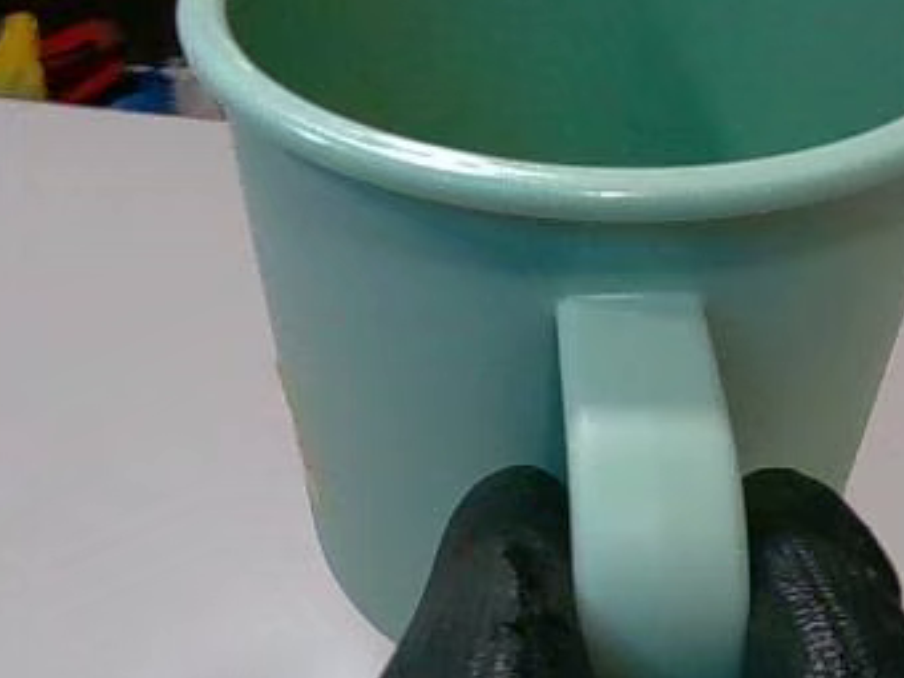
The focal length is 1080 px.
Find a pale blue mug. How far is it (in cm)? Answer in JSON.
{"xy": [602, 131], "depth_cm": 16.0}
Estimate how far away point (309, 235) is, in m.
0.097
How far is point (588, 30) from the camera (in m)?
0.151
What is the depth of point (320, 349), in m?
0.109
